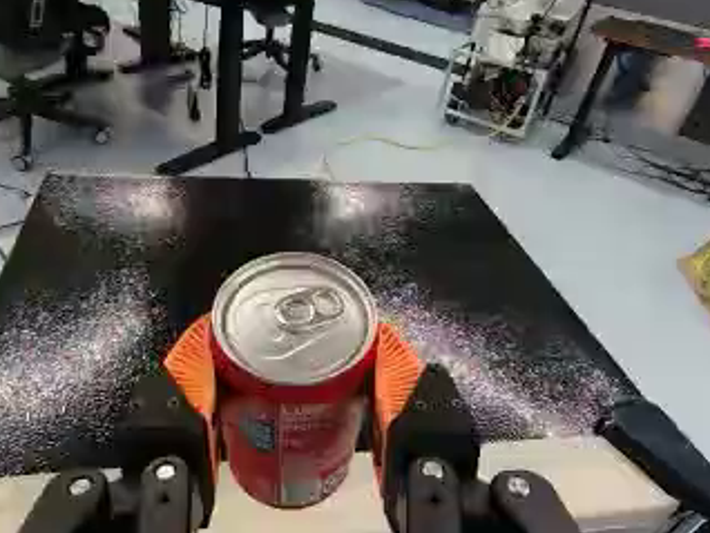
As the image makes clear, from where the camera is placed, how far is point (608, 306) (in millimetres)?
1936

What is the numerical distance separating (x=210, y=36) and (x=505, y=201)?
2544mm

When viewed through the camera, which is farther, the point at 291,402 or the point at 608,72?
the point at 608,72

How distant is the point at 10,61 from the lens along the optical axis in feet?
6.181

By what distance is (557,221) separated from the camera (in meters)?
2.376

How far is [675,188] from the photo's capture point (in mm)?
2916

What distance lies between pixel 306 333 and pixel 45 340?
0.260m

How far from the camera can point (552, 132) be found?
3282 millimetres

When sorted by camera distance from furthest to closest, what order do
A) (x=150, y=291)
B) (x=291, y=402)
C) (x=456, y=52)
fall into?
(x=456, y=52) > (x=150, y=291) > (x=291, y=402)

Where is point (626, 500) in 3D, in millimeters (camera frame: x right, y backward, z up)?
(159, -337, -138)

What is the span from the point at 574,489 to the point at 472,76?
292.3cm

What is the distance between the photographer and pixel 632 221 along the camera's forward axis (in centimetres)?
250.8

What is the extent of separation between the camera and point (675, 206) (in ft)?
8.957

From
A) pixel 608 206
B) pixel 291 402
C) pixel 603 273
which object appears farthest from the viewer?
pixel 608 206

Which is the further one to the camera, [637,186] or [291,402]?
[637,186]

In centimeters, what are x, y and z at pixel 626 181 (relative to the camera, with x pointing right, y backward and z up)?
(136.7, -287.8, 43.5)

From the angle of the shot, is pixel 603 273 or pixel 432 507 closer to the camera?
pixel 432 507

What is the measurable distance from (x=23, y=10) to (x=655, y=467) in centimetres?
199.8

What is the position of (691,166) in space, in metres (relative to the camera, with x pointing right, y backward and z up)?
(1.858, -3.183, 0.564)

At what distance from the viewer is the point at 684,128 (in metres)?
3.131

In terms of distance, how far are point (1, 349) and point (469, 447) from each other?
0.325 m

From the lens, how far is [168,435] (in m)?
0.132

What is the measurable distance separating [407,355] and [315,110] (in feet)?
9.378
